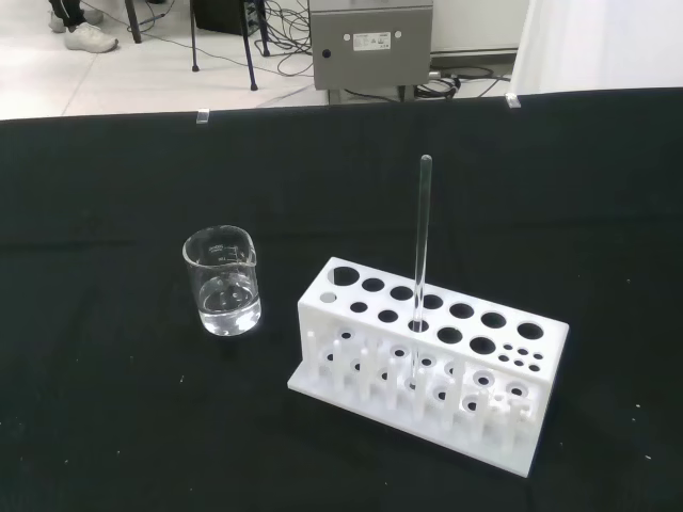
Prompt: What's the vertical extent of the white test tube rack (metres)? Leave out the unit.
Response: 0.090

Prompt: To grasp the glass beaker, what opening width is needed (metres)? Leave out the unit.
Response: 0.062

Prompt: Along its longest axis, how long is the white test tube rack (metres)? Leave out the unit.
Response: 0.227

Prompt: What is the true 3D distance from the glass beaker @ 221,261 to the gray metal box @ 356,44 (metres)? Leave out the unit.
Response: 1.861

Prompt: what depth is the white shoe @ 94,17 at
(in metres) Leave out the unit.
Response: 3.191

